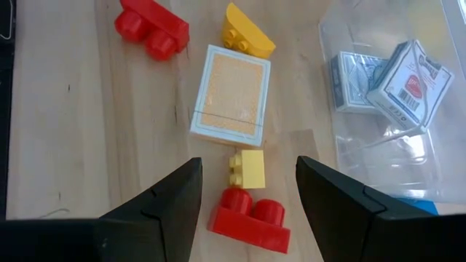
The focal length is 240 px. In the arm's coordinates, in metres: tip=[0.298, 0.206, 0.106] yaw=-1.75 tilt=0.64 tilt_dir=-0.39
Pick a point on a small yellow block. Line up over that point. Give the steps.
Small yellow block: pixel (247, 169)
Where the gripper would land: (224, 183)
Offset right in the image ≈ 0.015 m
Offset up in the image ≈ 0.010 m
Image right, in the arm's axes = (cos(yaw), sin(yaw)) = (cos(-1.75), sin(-1.75)) = (-0.178, -0.984)
Image up, in the arm's axes = (-sin(yaw), cos(yaw)) = (0.984, -0.178)
Move = offset right · image right + offset up · image up = 0.015 · (-0.178, -0.984) + 0.010 · (0.984, -0.178) = (0.007, -0.017) m
New position = tip + move = (0.298, 0.206) + (0.007, -0.017) = (0.305, 0.189) m
Length of the move = √(0.007² + (-0.017)²) = 0.018 m
Lined up already (within 0.02 m)? 0.018 < 0.02, so yes
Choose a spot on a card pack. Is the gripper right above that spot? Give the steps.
Card pack: pixel (231, 94)
Where the gripper would land: (224, 183)
Offset right in the image ≈ 0.004 m
Offset up in the image ≈ 0.081 m
Image right, in the arm's axes = (cos(yaw), sin(yaw)) = (cos(-1.75), sin(-1.75)) = (-0.178, -0.984)
Image up, in the arm's axes = (-sin(yaw), cos(yaw)) = (0.984, -0.178)
Move = offset right · image right + offset up · image up = 0.004 · (-0.178, -0.984) + 0.081 · (0.984, -0.178) = (0.079, -0.018) m
New position = tip + move = (0.298, 0.206) + (0.079, -0.018) = (0.377, 0.188) m
Length of the move = √(0.079² + (-0.018)²) = 0.081 m
Lined up (within 0.02 m)? 0.081 ≥ 0.02, so no
